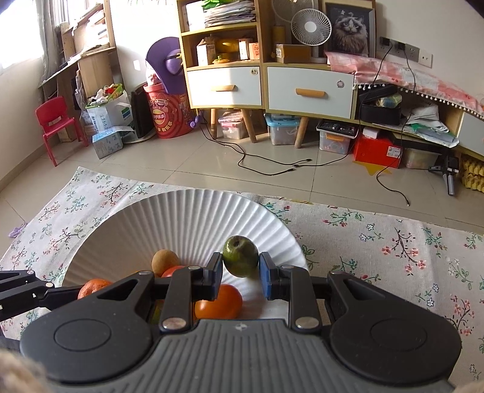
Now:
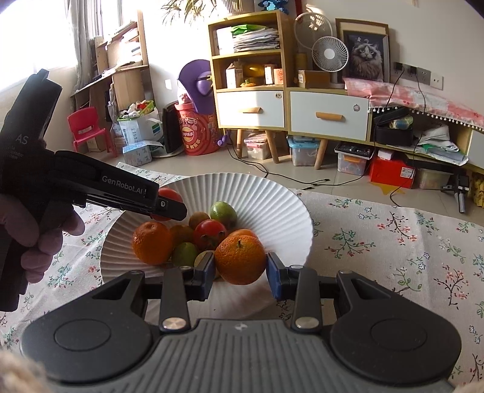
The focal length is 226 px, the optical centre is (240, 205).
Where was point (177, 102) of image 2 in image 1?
[146, 83]
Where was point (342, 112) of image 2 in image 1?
[324, 89]
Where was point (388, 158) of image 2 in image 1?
[373, 136]
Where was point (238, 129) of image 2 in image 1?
[212, 108]
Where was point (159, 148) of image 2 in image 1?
[130, 133]
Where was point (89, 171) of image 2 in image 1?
moved
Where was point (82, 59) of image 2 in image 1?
[48, 48]
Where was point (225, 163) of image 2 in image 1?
[199, 145]
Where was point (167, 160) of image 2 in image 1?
[139, 145]
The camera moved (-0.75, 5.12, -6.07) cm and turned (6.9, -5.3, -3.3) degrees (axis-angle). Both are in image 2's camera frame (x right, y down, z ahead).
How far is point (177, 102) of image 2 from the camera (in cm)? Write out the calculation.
Same point in image 1: (146, 83)
Lens distortion: too large to triangulate
Depth ~ 133.5 cm
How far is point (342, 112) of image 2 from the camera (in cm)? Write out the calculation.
Same point in image 1: (324, 89)
Lens distortion: too large to triangulate
Depth ~ 84.5 cm
